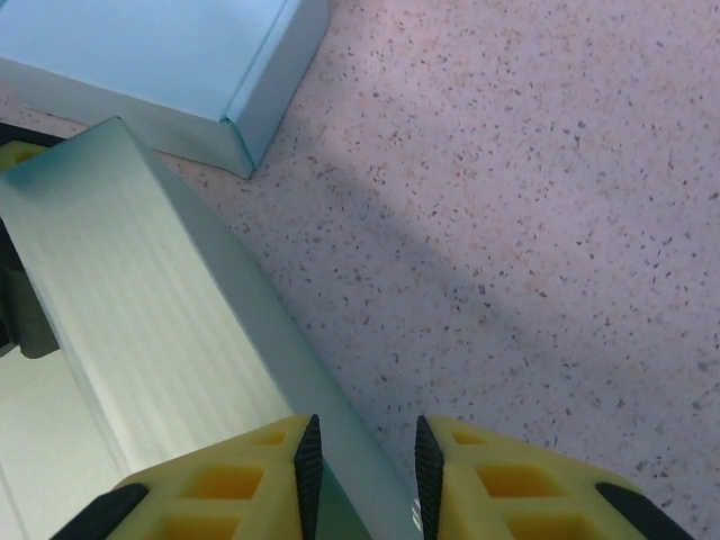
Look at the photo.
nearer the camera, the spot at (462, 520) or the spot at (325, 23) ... The spot at (462, 520)
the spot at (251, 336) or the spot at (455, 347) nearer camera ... The spot at (251, 336)
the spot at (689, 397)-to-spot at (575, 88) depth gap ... 4.7 centimetres
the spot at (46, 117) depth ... 25.2 centimetres
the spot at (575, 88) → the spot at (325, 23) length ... 14.3 centimetres
